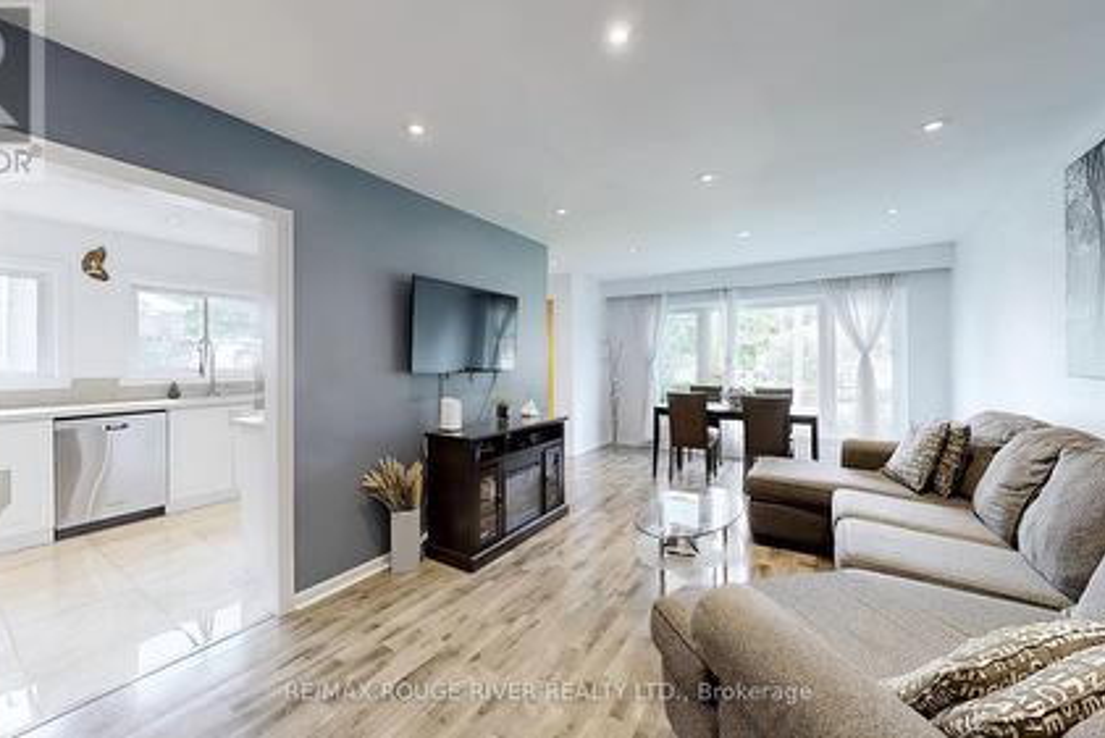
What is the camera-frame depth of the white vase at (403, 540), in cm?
289.1
